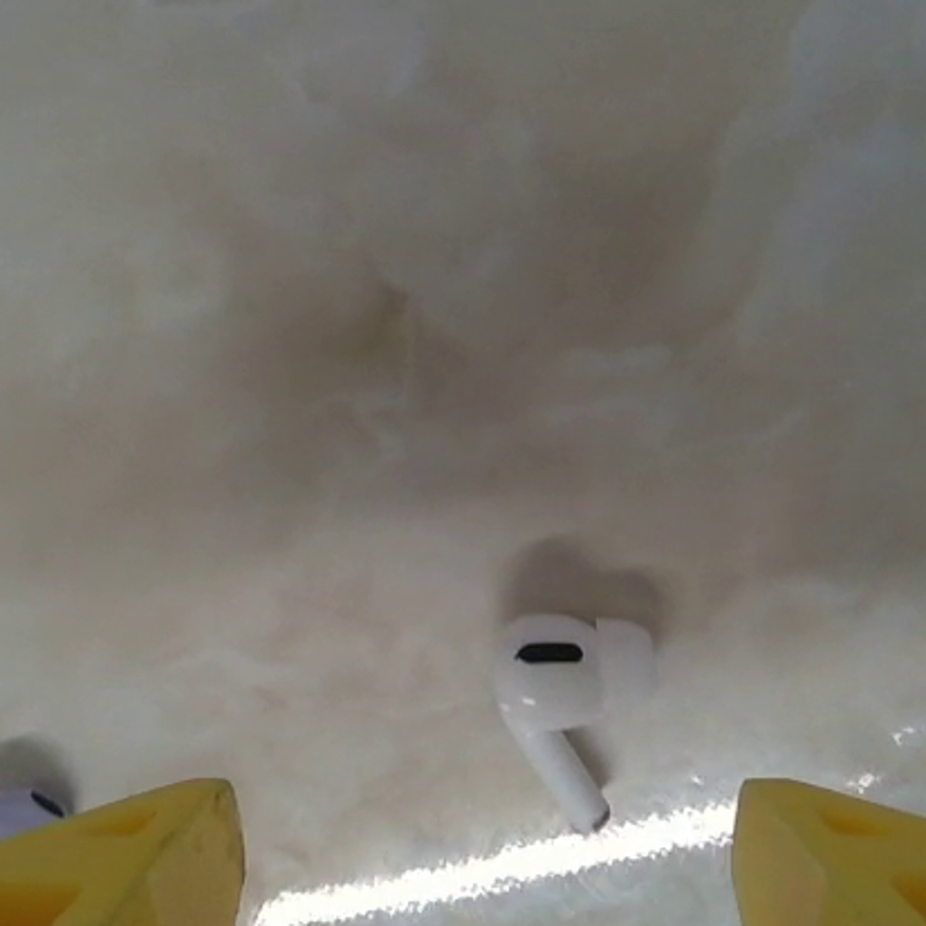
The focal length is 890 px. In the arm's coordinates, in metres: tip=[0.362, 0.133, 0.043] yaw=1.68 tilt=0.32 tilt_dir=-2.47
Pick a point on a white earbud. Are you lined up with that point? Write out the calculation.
White earbud: pixel (561, 687)
Where the gripper would land: (516, 730)
Offset right in the picture ≈ 0.006 m
Offset up in the picture ≈ 0.006 m
Picture right, in the arm's axes = (cos(yaw), sin(yaw)) = (cos(1.68), sin(1.68)) = (-0.109, 0.994)
Picture up, in the arm's axes = (-sin(yaw), cos(yaw)) = (-0.994, -0.109)
Move = offset right * picture right + offset up * picture up = 0.006 * (-0.109, 0.994) + 0.006 * (-0.994, -0.109) = (-0.007, 0.005) m
Goal = tip + move = (0.362, 0.133) + (-0.007, 0.005) = (0.355, 0.138) m
Distance to move = sqrt((-0.007)^2 + 0.005^2) = 0.009 m
Lined up (within 0.02 m)? 0.009 < 0.02, so yes
